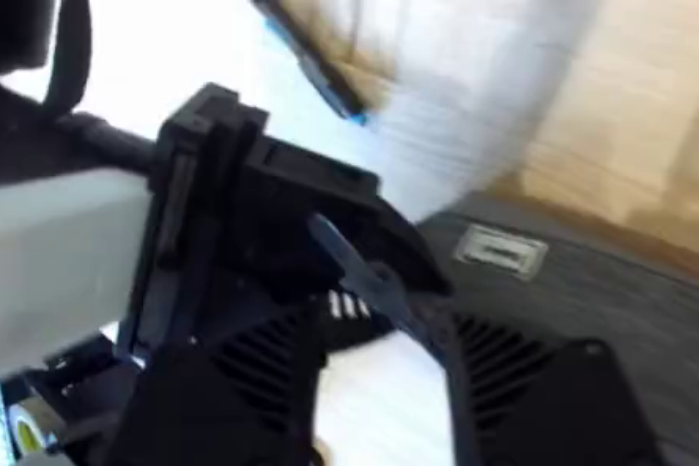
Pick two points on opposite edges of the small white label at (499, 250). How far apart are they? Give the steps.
Actual span ≈ 4.0 cm
Endpoints: (461, 239), (541, 263)
Span in pixels = √((541 - 461)² + (263 - 239)²) = 84 px
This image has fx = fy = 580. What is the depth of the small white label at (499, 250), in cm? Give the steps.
Depth = focal length · actual span / span in pixels = 580 · 4.0 / 84 = 27.6 cm
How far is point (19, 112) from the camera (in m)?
0.19
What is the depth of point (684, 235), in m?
0.26
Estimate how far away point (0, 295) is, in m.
0.15
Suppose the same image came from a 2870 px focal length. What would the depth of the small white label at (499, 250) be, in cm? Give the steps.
Depth = focal length · actual span / span in pixels = 2870 · 4.0 / 84 = 136.7 cm
